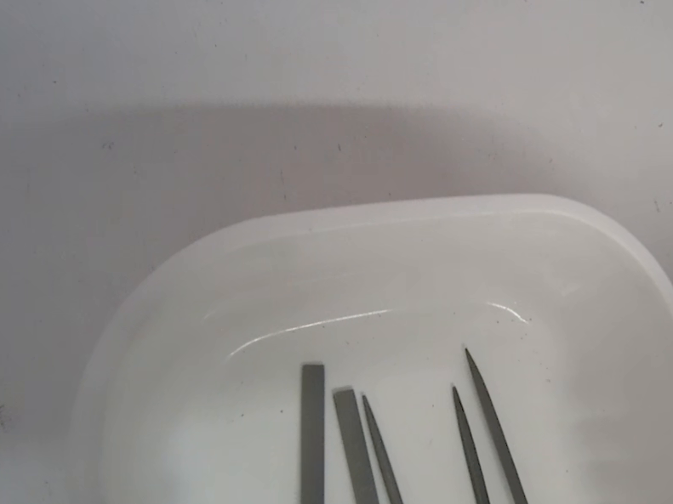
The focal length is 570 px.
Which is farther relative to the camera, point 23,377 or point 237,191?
point 237,191

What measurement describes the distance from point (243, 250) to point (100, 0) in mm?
118

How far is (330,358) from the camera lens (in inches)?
8.34

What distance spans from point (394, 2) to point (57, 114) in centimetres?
14.1

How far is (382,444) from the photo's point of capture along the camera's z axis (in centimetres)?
20.5

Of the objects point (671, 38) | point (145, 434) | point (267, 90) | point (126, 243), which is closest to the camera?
point (145, 434)

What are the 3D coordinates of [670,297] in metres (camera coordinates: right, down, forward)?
(0.111, 0.014, 0.172)

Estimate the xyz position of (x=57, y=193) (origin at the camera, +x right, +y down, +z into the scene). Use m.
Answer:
(-0.091, -0.017, 0.214)

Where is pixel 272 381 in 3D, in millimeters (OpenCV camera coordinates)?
(-20, 44, 207)

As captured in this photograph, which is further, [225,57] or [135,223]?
[225,57]

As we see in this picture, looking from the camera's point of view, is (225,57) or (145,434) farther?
(225,57)

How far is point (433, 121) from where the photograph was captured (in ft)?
0.812

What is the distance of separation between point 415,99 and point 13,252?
0.157 metres

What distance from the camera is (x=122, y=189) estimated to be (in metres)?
0.218

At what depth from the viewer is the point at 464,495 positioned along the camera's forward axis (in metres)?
0.208

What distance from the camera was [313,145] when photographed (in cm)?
23.4

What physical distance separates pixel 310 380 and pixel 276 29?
0.438 feet

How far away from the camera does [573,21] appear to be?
0.909 feet

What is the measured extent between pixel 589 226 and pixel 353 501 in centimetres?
12.2

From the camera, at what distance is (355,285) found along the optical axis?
0.214 m

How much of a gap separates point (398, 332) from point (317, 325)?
0.031 metres

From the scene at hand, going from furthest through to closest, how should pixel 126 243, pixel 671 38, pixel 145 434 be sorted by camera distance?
pixel 671 38
pixel 126 243
pixel 145 434

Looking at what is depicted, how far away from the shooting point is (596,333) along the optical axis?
0.667 ft
